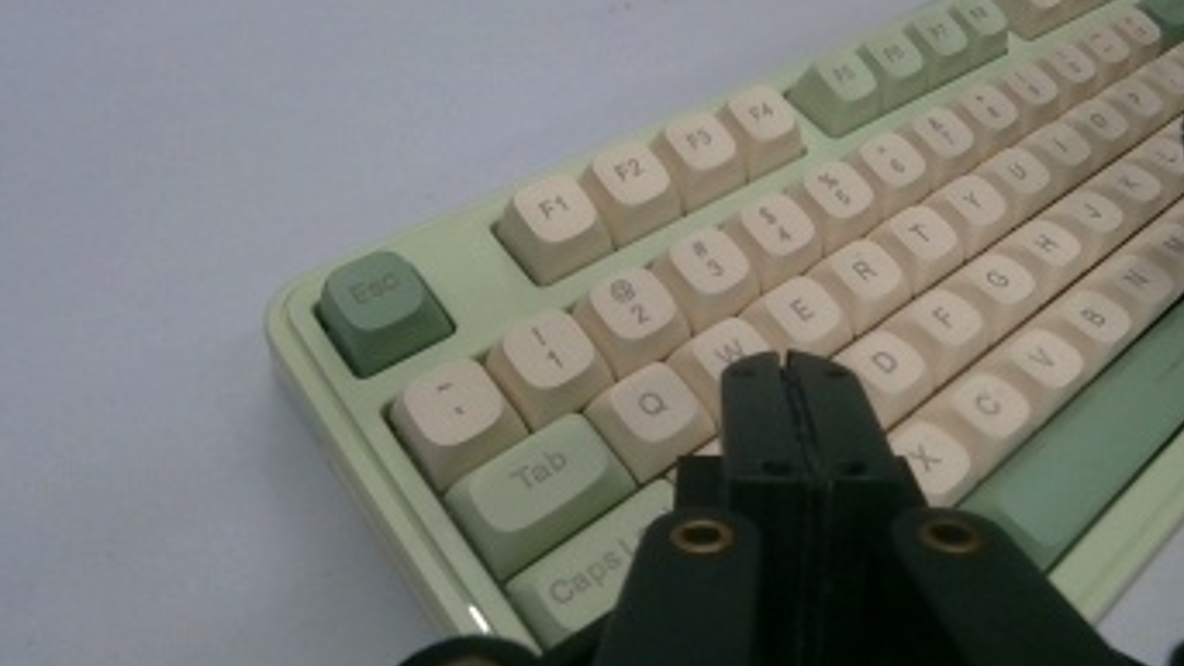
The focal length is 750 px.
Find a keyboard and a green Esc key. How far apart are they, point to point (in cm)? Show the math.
Keyboard: pixel (916, 212), depth ≈ 17.1 cm
Green Esc key: pixel (381, 312), depth ≈ 13.2 cm
Difference across the image ≈ 10.9 cm
Depth difference = 17.1 - 13.2 = 3.9 cm
Distance = sqrt(difference across the image^2 + depth difference^2) = sqrt(10.9^2 + 3.9^2) = 11.6 cm
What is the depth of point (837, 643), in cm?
7.7
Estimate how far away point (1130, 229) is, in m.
0.18
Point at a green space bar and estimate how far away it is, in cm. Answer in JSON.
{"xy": [1061, 477], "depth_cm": 13.8}
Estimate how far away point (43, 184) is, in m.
0.19
